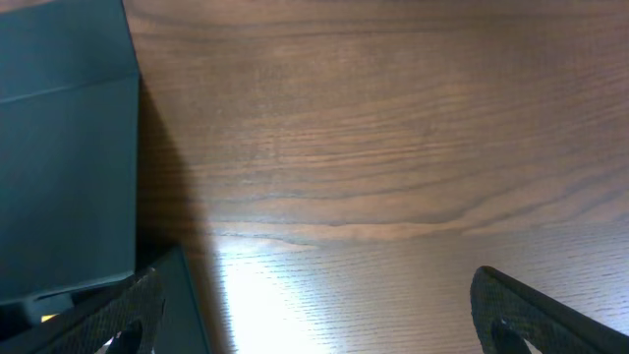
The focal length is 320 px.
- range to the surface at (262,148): 298 millimeters
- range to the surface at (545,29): 285 millimeters
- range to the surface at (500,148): 296 millimeters
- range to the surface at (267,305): 313 millimeters
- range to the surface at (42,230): 230 millimeters
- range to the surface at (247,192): 302 millimeters
